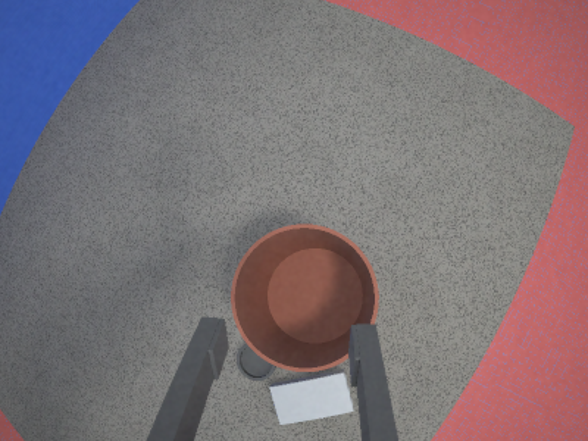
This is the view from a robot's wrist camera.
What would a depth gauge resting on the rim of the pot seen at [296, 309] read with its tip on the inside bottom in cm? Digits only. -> 10.9
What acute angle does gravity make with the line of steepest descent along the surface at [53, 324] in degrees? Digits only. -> 90
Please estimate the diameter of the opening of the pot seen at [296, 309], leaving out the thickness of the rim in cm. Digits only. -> 13.0
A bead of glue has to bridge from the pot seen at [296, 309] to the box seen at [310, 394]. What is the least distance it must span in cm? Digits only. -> 3.2
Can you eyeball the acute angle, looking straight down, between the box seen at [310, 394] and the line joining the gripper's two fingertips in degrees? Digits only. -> 15
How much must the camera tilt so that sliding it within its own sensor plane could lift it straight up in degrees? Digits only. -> 76
